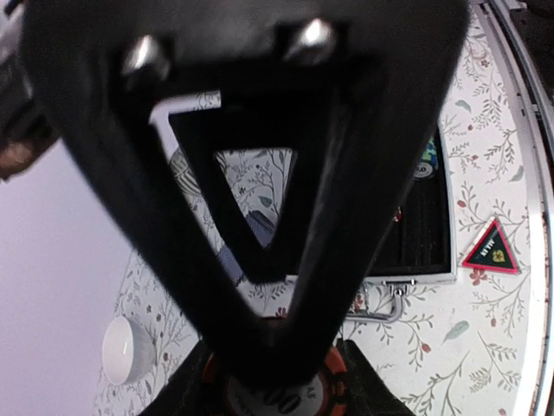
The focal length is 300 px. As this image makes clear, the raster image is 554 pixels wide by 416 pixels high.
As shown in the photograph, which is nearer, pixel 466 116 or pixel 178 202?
pixel 178 202

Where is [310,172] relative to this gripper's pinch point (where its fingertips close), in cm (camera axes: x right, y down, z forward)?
(1.3, -6.4, 1.8)

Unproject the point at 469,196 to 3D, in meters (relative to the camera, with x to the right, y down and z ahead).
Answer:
(0.210, -0.009, 0.271)

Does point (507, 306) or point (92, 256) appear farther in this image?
point (92, 256)

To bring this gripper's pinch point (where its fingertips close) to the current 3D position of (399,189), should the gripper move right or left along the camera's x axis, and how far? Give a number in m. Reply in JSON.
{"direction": "right", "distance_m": 0.017}

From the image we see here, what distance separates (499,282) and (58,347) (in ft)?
2.405

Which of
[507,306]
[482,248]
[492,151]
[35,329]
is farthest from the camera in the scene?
[35,329]

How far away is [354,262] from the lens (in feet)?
0.143

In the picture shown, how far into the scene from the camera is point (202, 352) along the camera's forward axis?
8.1 centimetres

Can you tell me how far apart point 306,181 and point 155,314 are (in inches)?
18.72

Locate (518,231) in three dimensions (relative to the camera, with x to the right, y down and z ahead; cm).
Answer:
(24.2, 2.7, 22.4)

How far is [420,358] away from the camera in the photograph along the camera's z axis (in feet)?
0.763

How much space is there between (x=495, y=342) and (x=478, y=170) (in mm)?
183

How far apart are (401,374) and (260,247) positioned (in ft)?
0.752

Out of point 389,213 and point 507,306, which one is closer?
point 389,213

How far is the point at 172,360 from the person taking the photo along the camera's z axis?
1.330 feet

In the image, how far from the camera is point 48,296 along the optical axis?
448mm

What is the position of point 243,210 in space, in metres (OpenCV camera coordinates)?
(-0.048, 0.009, 0.459)

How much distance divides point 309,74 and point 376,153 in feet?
0.047

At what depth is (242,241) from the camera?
113 millimetres

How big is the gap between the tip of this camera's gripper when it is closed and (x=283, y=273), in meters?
0.034

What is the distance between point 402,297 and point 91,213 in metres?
0.586

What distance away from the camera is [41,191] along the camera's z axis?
0.453 meters

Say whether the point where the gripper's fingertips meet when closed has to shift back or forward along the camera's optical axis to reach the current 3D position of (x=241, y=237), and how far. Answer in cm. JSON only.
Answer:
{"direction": "forward", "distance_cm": 2.0}

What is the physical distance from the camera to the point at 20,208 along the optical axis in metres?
0.418

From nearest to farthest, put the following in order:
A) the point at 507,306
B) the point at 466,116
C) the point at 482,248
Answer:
1. the point at 507,306
2. the point at 482,248
3. the point at 466,116

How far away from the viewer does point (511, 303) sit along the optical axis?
0.203 m
